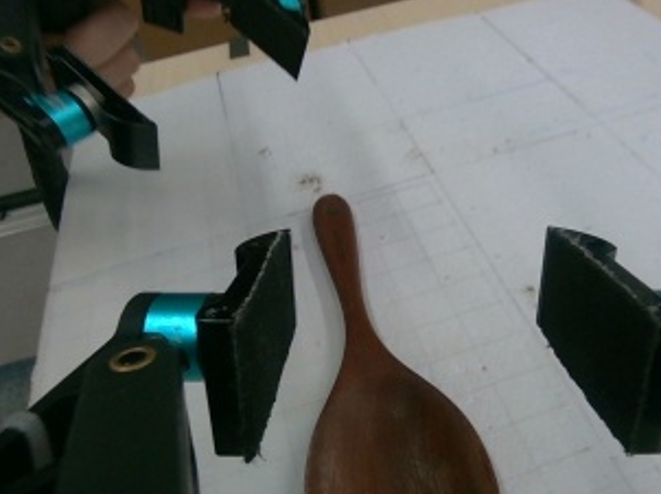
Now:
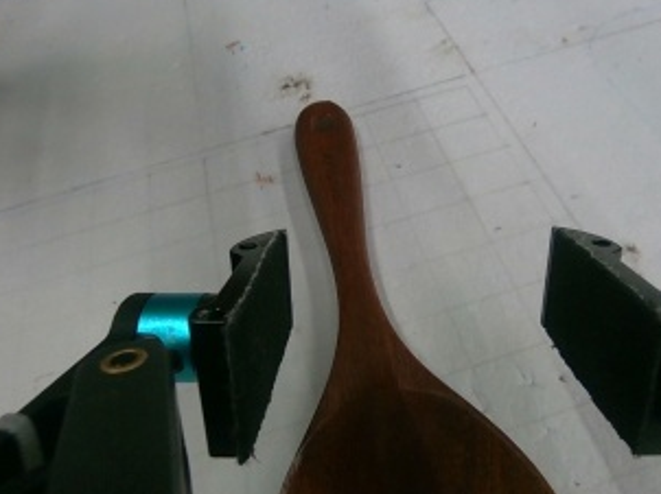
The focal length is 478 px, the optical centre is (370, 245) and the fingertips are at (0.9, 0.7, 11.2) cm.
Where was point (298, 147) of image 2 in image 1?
[315, 225]
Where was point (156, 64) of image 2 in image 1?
[208, 164]
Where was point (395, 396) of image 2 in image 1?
[380, 379]
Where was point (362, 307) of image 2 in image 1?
[359, 326]
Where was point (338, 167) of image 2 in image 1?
[342, 238]
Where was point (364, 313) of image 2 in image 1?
[361, 329]
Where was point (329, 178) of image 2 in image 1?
[336, 245]
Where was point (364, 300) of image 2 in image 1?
[361, 322]
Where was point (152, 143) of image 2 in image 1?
[209, 221]
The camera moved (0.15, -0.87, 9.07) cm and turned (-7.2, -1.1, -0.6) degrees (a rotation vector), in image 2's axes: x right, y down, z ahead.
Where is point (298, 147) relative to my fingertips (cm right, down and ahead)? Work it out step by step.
In image 1: (315, 225)
Lens distortion: small
Corrected for the turn = (315, 225) rotated by (7.2, 1.1, 0.6) degrees = (324, 164)
Parallax in x = 324 - 298 = 26 px
Pixels from centre = 324 - 370 = -46 px
Depth = (focal length * move right - pixels from centre * move ahead) / parallax = (478 * 0.15 - (-46) * 9.07) / 26 = (71.7 - (-417.22)) / 26 = 488.92 / 26 = 18.8 cm
Right of the camera = (x - centre x) * depth / focal length = (298 - 370) * 18.8 / 478 = -2.8 cm
Down from the camera = (y - centre y) * depth / focal length = (147 - 245) * 18.8 / 478 = -3.9 cm
Offset = (right, down, depth) - fingertips = (-2.8, -3.9, 18.8) - (0.9, 0.7, 11.2) = (-3.7, -4.6, 7.6) cm
Would closing now pinch that exact spot? no
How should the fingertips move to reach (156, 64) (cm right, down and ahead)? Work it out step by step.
In image 1: (208, 164)
Lens distortion: small
Corrected for the turn = (208, 164) rotated by (7.2, 1.1, 0.6) degrees = (215, 100)
Parallax in x = 215 - 156 = 59 px
Pixels from centre = 215 - 370 = -155 px
Depth = (focal length * move right - pixels from centre * move ahead) / parallax = (478 * 0.15 - (-155) * 9.07) / 59 = (71.7 - (-1405.85)) / 59 = 1477.55 / 59 = 25.0 cm
Right of the camera = (x - centre x) * depth / focal length = (156 - 370) * 25.0 / 478 = -11.2 cm
Down from the camera = (y - centre y) * depth / focal length = (64 - 245) * 25.0 / 478 = -9.5 cm
Offset = (right, down, depth) - fingertips = (-11.2, -9.5, 25.0) - (0.9, 0.7, 11.2) = (-12.1, -10.2, 13.8) cm
Would closing now pinch that exact spot? no
